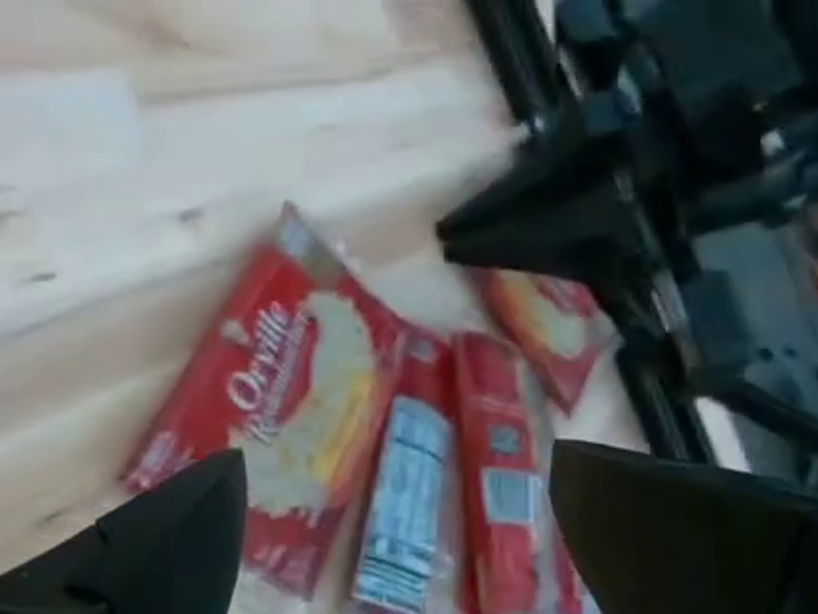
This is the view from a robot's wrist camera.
The sideways correction needed to align the end effector with the packet located at (527, 591) is 3.8 inches to the right.
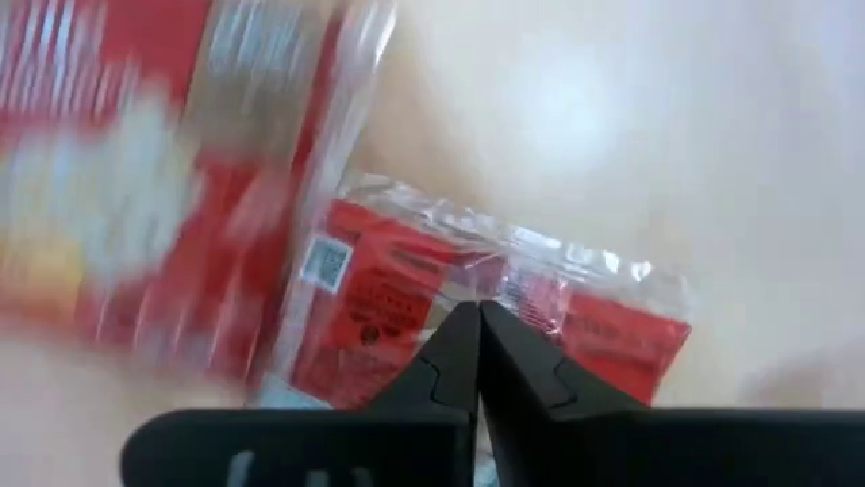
The sideways correction needed to align the end effector with the red popcorn bag located at (179, 122) is 3.1 inches to the left.
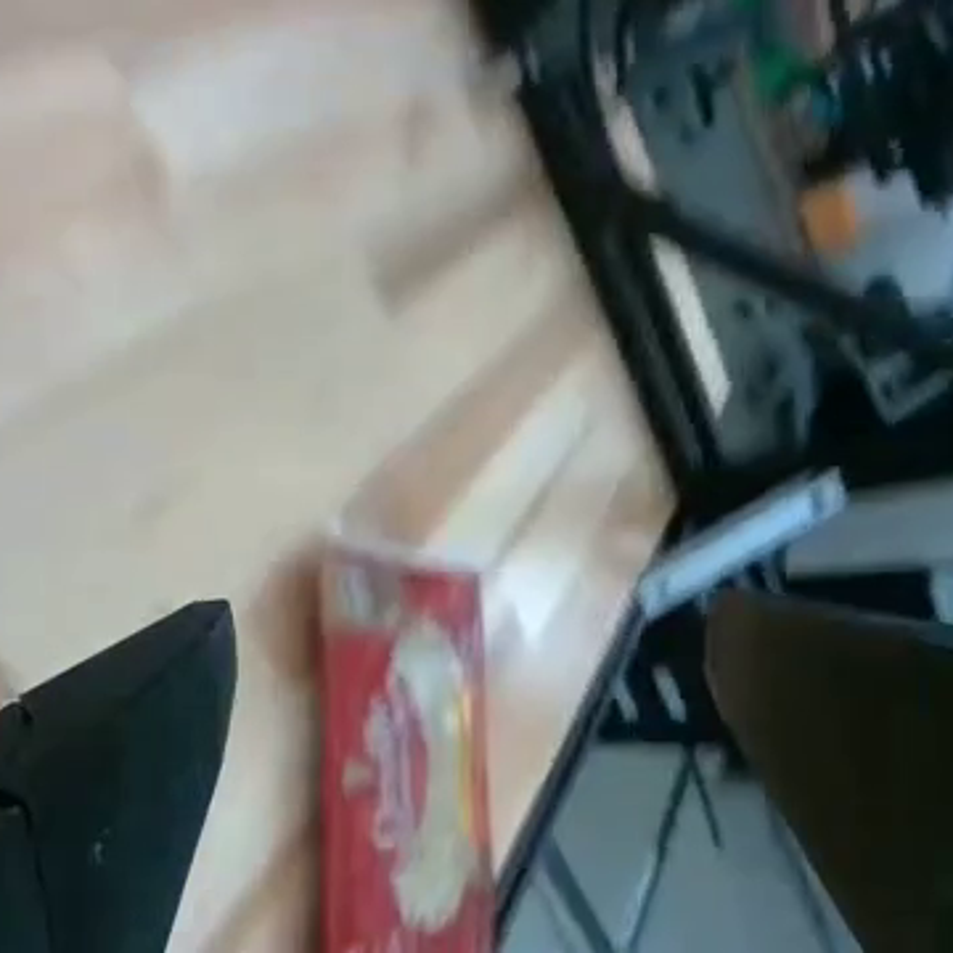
The sideways correction needed to align the end effector with the red packet is 0.7 inches to the left.
